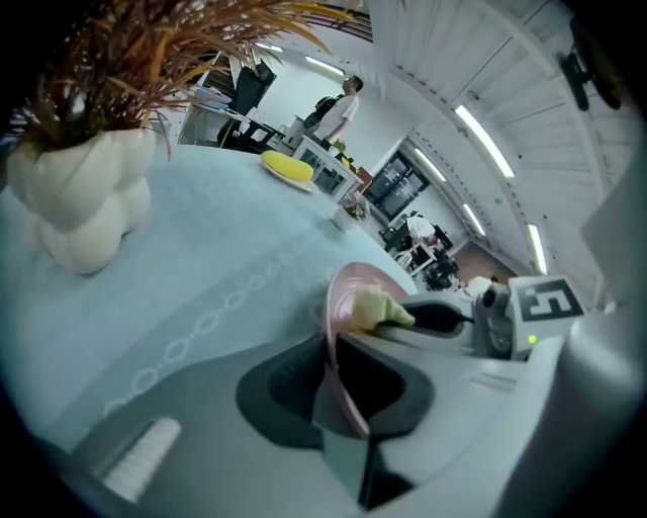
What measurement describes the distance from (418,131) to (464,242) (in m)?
4.11

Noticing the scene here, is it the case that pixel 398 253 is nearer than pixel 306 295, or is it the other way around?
pixel 306 295

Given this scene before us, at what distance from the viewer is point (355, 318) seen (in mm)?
147

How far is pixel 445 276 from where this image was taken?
3.71 m

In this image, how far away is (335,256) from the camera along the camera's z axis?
261 millimetres

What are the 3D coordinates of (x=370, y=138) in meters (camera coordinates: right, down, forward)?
(1.037, -2.925, 3.061)

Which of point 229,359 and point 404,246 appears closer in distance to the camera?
point 229,359

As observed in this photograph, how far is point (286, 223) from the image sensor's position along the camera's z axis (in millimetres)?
231

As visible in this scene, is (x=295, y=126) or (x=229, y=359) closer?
(x=229, y=359)

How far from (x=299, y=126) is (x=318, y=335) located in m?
4.08

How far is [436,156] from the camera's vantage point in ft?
11.06

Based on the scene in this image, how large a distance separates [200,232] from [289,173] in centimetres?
29.2

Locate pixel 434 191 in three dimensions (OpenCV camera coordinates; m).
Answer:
(3.546, -2.219, 4.229)

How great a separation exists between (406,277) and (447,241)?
5.49 m

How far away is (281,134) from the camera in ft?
9.93

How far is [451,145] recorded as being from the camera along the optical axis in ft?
7.97

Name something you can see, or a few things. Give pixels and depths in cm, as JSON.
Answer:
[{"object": "cloth", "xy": [379, 307], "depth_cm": 13.3}]

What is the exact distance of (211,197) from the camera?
15.6 centimetres
